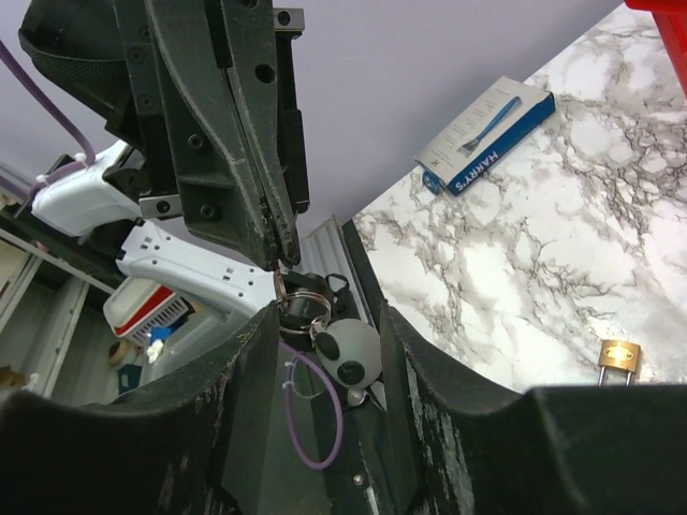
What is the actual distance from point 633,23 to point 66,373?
8.836 feet

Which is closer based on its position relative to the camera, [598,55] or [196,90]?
[196,90]

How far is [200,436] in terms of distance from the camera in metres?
0.070

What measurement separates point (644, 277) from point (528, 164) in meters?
0.233

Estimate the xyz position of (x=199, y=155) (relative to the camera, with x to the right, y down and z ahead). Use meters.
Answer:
(-0.063, -0.045, 0.179)

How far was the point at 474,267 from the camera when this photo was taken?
54.8cm

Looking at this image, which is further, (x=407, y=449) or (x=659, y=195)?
(x=659, y=195)

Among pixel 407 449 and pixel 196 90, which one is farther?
pixel 196 90

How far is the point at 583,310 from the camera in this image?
433 mm

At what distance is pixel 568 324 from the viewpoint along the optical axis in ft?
1.424

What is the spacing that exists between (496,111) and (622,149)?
0.193 meters

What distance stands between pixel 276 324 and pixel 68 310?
2680mm

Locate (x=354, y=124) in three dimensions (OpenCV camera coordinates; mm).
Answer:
(14, -227, 708)

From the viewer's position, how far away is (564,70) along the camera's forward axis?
25.34 inches

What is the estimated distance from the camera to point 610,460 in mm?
30

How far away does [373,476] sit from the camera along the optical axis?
47.6 centimetres

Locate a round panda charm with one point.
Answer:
[349,351]

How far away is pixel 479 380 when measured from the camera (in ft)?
0.270
